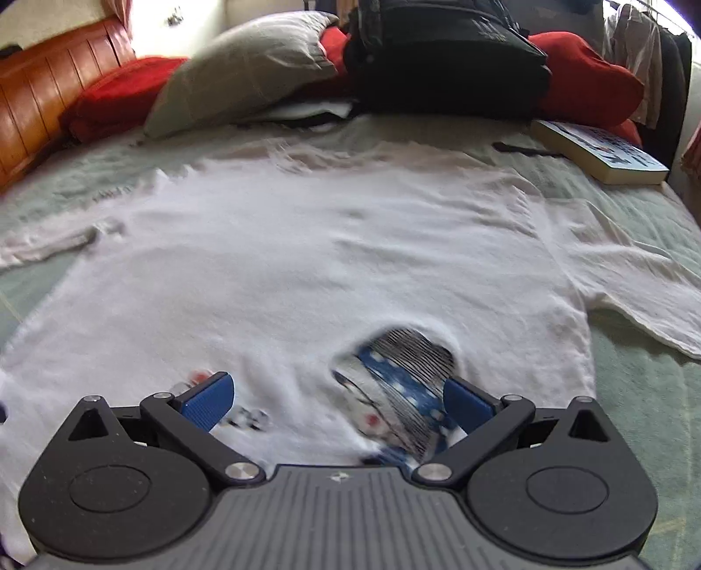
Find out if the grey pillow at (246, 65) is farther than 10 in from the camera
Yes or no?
Yes
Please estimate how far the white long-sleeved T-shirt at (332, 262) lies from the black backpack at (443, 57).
Straight line: 14.8 in.
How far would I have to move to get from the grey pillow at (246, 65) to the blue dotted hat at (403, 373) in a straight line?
It comes to 24.8 in.
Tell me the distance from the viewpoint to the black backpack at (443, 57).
13.8 in, roughly.
